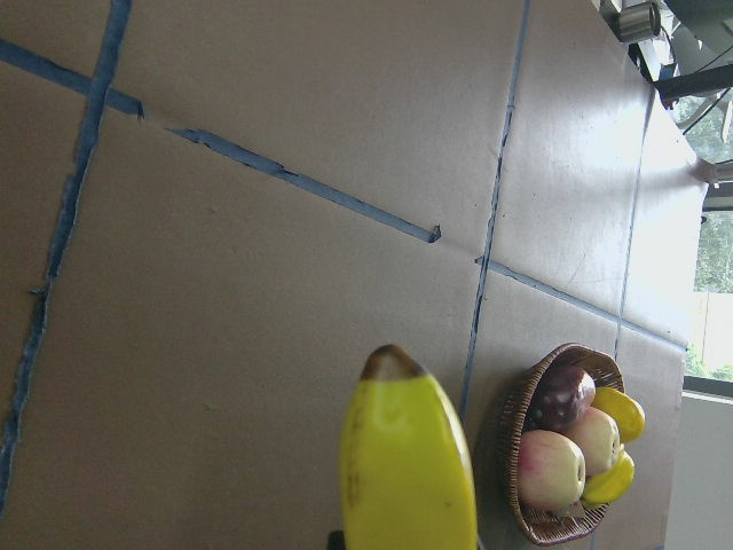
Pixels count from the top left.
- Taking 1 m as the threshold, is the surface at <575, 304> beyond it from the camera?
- nope
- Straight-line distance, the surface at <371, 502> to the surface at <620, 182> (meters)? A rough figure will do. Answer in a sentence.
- The straight-line distance between the surface at <371, 502> and the surface at <620, 182> is 0.82 m.
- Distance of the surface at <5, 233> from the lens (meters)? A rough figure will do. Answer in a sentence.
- The surface at <5, 233> has a depth from the camera of 0.26 m.
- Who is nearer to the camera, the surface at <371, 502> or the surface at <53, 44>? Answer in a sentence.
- For the surface at <371, 502> versus the surface at <53, 44>, closer to the camera is the surface at <371, 502>.
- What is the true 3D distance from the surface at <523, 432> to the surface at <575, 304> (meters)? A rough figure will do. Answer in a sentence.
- Measured point to point, the surface at <523, 432> and the surface at <575, 304> are 0.22 m apart.
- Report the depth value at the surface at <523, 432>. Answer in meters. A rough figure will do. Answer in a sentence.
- In this image, the depth of the surface at <523, 432> is roughly 0.59 m.
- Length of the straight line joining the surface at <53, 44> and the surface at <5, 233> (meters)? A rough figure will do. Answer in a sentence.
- As the crow flies, the surface at <53, 44> to the surface at <5, 233> is 0.10 m.
